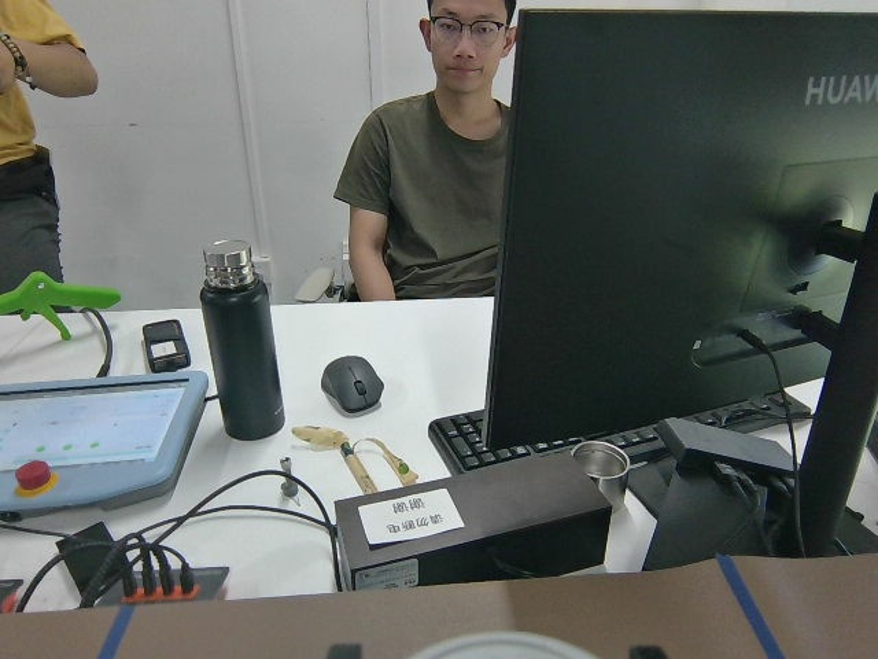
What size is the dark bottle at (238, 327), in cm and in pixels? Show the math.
Real size ≈ 22.9 cm
Edge pixels: (227, 241), (253, 438)
Apparent size = sqrt((253 - 227)^2 + (438 - 241)^2) = 199 px
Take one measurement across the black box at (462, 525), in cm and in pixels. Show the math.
Real size ≈ 22.9 cm
Edge pixels: (339, 541), (610, 507)
Apparent size = sqrt((610 - 339)^2 + (541 - 507)^2) = 273 px
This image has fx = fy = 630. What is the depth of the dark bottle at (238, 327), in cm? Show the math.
Distance from the camera = focal length * real size / apparent size = 630 * 22.9 / 199 = 72.5 cm
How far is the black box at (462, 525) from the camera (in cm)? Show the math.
Distance from the camera = focal length * real size / apparent size = 630 * 22.9 / 273 = 52.8 cm
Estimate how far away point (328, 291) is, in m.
1.457
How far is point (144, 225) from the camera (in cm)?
220.0
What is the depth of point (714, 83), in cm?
40.3
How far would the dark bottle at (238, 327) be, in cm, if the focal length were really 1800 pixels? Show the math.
Distance from the camera = focal length * real size / apparent size = 1800 * 22.9 / 199 = 207.1 cm
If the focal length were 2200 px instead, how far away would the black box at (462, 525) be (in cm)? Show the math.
Distance from the camera = focal length * real size / apparent size = 2200 * 22.9 / 273 = 184.5 cm
